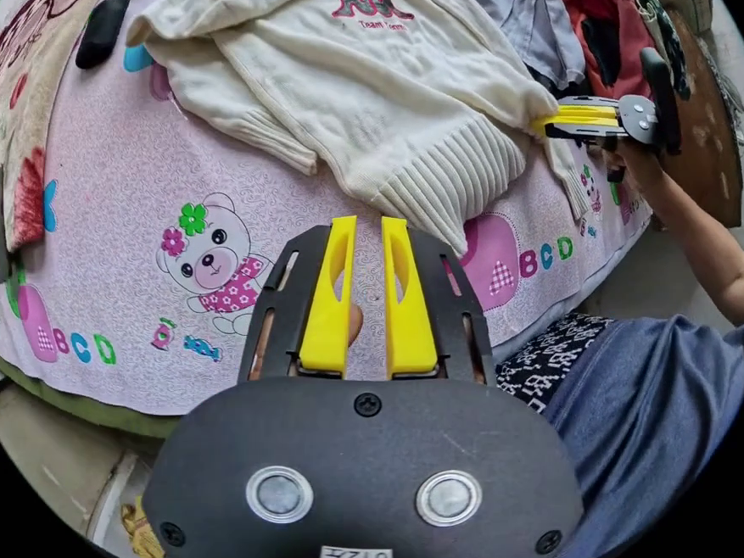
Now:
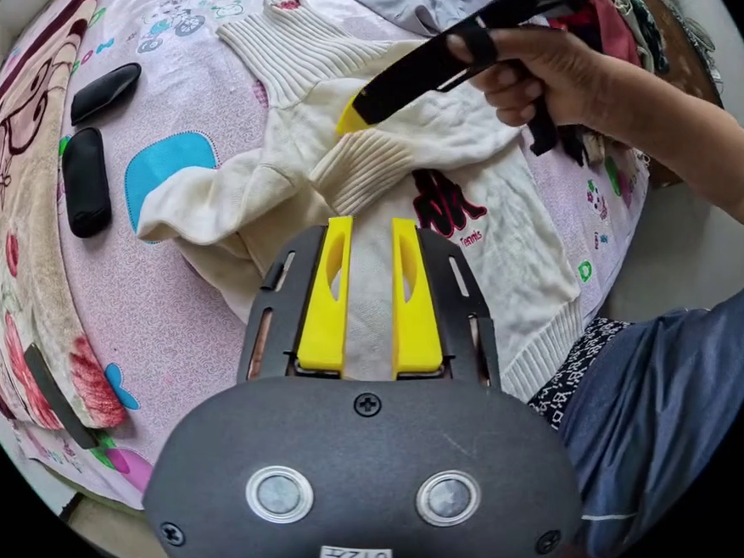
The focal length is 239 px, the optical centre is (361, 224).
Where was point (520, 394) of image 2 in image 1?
hidden
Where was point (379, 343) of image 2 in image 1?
[298, 199]
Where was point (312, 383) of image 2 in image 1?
on the gripper
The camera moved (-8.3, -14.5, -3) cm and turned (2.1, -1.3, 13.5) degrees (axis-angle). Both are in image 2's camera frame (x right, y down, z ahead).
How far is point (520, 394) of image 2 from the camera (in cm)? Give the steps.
In image 1: hidden, so can't triangulate
Depth ≈ 28.3 cm
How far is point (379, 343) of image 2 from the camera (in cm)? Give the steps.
In image 1: (298, 199)
Lens distortion: too large to triangulate
Depth ≈ 26.9 cm
